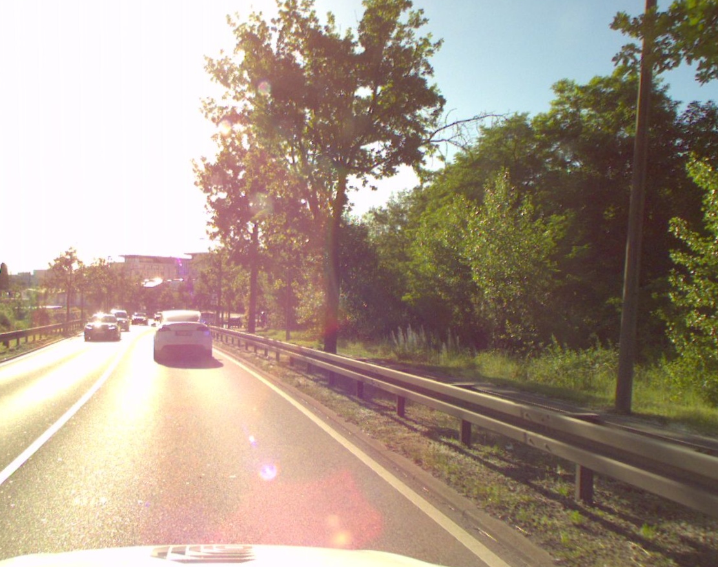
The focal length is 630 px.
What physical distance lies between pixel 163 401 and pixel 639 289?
7634mm

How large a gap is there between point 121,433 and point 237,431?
4.81 ft

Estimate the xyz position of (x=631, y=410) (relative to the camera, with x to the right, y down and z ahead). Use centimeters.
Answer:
(394, 194, 1091)

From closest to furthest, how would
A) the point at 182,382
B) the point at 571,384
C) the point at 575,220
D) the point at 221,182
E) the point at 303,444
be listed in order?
the point at 303,444
the point at 182,382
the point at 571,384
the point at 221,182
the point at 575,220

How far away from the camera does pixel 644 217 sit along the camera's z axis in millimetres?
10974

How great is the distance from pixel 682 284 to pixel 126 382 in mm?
19860

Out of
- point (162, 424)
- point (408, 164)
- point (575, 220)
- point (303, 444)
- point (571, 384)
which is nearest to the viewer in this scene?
point (303, 444)

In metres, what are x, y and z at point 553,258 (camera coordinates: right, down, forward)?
(6.88, -0.90, 26.38)

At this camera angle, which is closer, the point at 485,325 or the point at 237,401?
the point at 237,401

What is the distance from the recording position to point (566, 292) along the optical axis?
991 inches

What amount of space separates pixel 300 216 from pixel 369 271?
16.9m

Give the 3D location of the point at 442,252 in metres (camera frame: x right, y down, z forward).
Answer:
(2.91, -1.15, 25.86)

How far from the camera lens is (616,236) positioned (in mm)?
28608

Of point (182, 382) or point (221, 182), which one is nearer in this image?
point (182, 382)

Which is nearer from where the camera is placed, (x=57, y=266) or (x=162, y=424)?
(x=162, y=424)

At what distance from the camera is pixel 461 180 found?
105ft

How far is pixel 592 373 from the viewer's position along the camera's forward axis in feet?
48.2

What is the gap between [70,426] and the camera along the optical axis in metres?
7.65

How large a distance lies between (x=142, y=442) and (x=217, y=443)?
910 mm

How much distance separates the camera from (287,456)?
6550 mm

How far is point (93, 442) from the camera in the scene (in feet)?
22.3

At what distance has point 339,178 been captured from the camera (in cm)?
1616

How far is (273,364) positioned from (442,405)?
1031 centimetres
